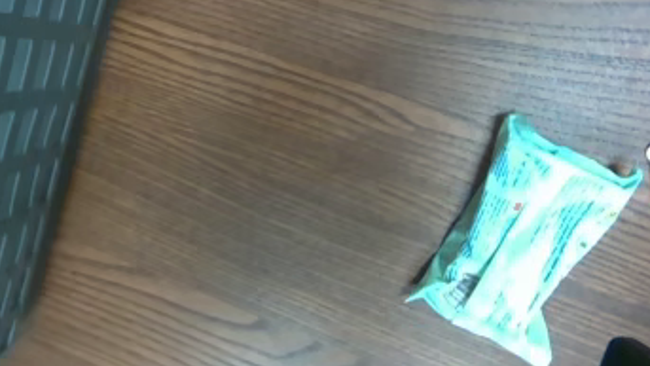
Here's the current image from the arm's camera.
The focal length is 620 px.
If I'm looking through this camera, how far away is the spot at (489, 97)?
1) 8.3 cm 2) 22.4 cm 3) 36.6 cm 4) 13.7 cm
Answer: 3
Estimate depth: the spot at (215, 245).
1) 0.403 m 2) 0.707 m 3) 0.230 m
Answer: 1
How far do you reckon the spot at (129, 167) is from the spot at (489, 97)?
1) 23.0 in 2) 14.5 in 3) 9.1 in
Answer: 3
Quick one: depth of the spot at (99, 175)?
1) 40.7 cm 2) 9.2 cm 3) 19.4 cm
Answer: 1
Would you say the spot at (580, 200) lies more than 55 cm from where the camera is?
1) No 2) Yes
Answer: 1
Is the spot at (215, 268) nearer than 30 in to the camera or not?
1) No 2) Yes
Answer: 2
